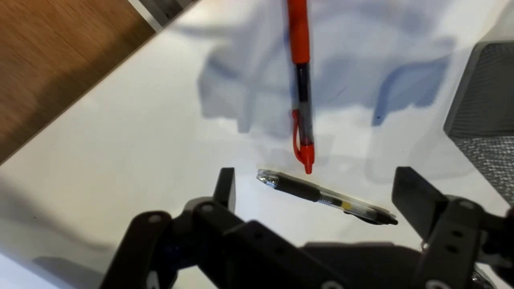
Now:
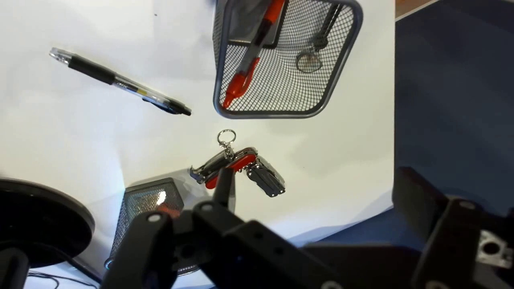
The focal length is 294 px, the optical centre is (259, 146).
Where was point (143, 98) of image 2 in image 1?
[345, 212]
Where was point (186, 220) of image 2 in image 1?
on the gripper
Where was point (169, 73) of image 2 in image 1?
[380, 179]
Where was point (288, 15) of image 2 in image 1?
out of view
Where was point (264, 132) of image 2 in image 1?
hidden
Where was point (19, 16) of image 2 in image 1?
[233, 143]
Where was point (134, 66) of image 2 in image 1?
[341, 177]
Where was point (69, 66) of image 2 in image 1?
[276, 187]
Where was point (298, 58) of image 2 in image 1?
out of view
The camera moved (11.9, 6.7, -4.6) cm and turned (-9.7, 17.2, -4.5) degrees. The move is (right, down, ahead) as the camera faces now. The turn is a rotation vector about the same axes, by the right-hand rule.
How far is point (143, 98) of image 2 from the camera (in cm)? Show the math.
Match in image 1: (345, 212)
Lens distortion: small
With the camera's turn undone = (345, 212) rotated by (9.7, -17.2, 4.5) degrees = (250, 162)
Shift in x = 250 - 143 = 107 px
Pixels from centre = 250 - 259 = -9 px
Depth = (focal length * move right - pixels from centre * move ahead) / shift = (294 * 11.9 - (-9) * (-4.6)) / 107 = (3498.6 - 41.4) / 107 = 3457.2 / 107 = 32.3 cm
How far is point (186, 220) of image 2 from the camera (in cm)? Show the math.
Match in image 1: it moves with the camera, so can't triangulate
Estimated depth ~ 11.5 cm
